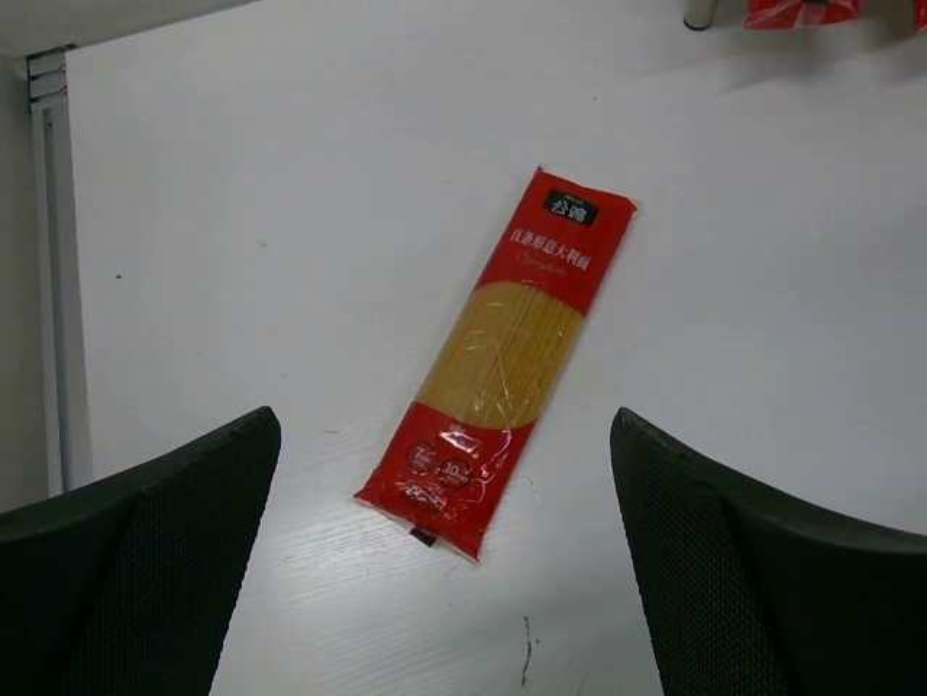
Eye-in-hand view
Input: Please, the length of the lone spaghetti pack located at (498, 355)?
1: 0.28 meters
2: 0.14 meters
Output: 1
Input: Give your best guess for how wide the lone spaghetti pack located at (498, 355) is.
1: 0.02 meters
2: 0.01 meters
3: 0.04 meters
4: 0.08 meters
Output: 4
